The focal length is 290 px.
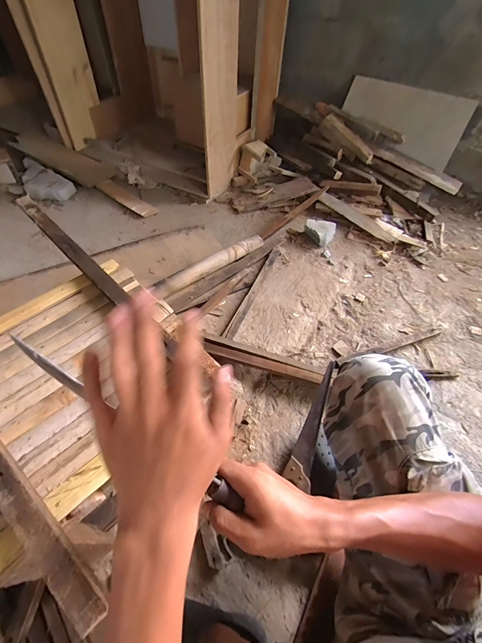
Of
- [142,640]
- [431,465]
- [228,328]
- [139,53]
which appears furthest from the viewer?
[139,53]

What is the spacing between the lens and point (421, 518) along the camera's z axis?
309 millimetres

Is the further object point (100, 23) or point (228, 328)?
point (100, 23)

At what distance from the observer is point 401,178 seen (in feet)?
5.08

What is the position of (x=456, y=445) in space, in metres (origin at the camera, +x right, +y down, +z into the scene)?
(0.640, 0.368, 0.868)

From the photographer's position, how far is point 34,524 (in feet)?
1.09

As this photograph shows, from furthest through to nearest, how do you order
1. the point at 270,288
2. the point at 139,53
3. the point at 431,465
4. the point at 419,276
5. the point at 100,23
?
the point at 139,53, the point at 100,23, the point at 419,276, the point at 270,288, the point at 431,465

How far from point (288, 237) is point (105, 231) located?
849 millimetres

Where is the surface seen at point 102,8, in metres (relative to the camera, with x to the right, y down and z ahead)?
(-0.727, -1.647, 1.537)

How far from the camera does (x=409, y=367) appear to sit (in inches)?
17.26

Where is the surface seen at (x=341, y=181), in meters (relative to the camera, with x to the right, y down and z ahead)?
(0.514, -0.715, 1.496)

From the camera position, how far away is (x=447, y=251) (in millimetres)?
1426

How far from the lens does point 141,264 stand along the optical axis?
4.054 ft

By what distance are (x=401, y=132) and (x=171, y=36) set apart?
4.453ft

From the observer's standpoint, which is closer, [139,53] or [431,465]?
[431,465]

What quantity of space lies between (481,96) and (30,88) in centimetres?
279.9

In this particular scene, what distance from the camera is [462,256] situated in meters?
1.41

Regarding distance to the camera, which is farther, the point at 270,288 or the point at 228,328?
the point at 270,288

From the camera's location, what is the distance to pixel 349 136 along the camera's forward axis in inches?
58.74

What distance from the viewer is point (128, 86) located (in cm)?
169.7

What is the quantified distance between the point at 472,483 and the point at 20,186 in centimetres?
201.8

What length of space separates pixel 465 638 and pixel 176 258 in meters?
1.23

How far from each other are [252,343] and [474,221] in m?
1.52
